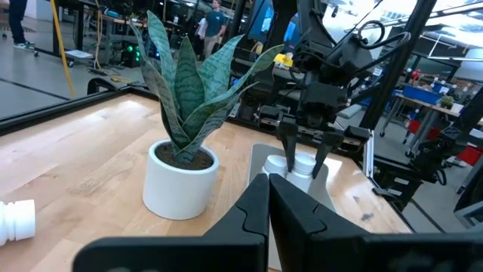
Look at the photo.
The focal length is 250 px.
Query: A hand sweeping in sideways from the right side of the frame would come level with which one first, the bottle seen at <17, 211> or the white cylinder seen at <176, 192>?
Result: The white cylinder.
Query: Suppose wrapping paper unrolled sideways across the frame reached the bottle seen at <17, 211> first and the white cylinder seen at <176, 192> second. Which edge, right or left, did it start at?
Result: Left.
